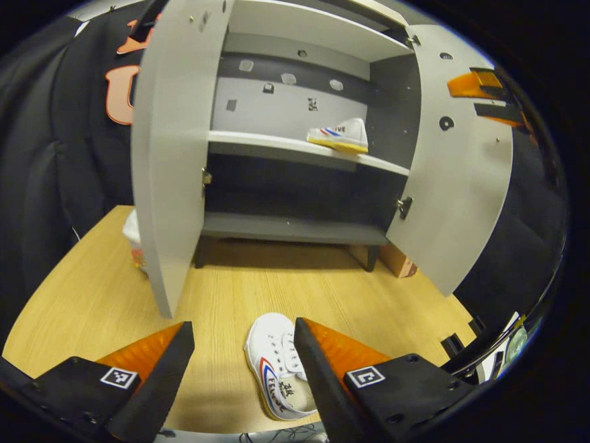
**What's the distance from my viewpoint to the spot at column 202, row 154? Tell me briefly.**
Close to 30.8 centimetres.

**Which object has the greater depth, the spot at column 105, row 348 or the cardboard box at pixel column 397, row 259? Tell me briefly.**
The cardboard box at pixel column 397, row 259 sits farther back.

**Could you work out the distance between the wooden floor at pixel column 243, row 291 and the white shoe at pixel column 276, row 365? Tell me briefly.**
Estimated: 20.9 centimetres.

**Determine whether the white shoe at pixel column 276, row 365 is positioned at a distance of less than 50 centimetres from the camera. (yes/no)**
yes

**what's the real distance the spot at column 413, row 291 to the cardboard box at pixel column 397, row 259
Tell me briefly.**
My estimate is 12.1 centimetres.

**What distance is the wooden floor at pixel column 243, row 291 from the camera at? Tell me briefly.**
41.8 centimetres or so.

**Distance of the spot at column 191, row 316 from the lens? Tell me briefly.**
Around 31.7 centimetres.

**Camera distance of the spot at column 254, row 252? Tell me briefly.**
The depth is 54.9 centimetres.

